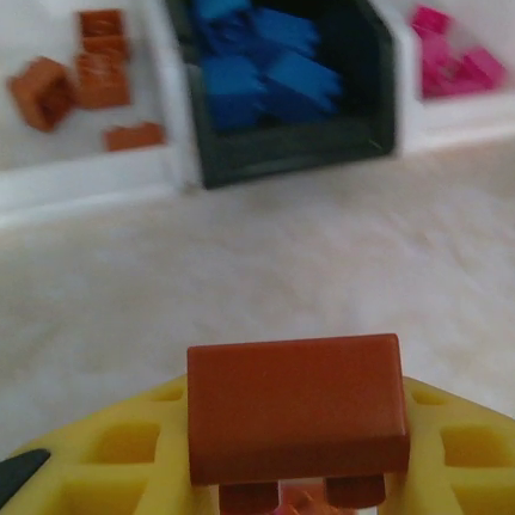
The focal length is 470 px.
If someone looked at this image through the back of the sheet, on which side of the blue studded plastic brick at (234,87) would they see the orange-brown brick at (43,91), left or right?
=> right
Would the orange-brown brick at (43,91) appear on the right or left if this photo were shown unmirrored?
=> left
